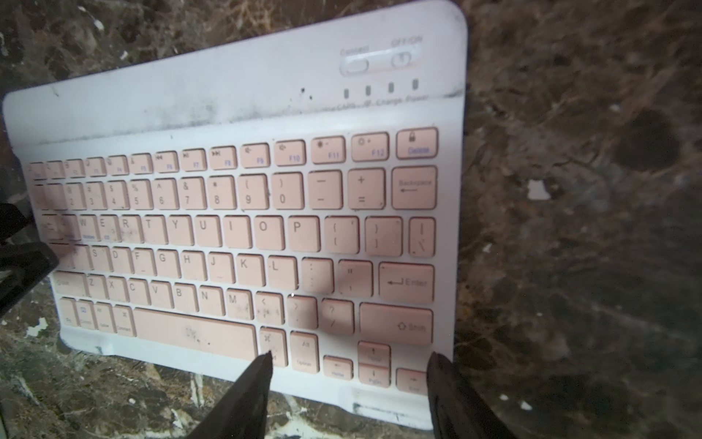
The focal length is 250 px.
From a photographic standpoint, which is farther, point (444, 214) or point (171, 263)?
point (171, 263)

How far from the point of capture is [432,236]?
91 millimetres

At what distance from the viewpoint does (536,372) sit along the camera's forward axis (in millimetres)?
93

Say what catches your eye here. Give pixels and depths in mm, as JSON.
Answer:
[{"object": "Delete key", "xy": [417, 143], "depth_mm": 87}, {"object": "white frame strip", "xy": [227, 99], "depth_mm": 106}, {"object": "pink-keyed keypad", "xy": [234, 235], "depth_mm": 114}]

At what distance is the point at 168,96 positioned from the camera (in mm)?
114

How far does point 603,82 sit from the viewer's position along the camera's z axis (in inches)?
2.92

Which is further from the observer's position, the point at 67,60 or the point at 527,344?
the point at 67,60

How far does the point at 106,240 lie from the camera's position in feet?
0.453

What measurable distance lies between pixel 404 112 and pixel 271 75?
0.184 feet

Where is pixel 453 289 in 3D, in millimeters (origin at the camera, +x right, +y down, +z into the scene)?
(40, 22, 92)

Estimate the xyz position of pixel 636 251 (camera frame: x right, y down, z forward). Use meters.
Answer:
(0.093, 0.008, 0.079)

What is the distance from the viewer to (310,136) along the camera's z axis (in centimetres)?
9.7

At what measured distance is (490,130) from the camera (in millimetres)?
84

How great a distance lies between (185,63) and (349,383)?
15.2cm

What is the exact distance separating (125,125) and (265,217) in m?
0.089

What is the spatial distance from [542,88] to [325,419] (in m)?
0.157

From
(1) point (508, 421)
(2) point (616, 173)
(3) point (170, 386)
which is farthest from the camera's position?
(3) point (170, 386)

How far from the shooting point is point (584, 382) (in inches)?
3.50
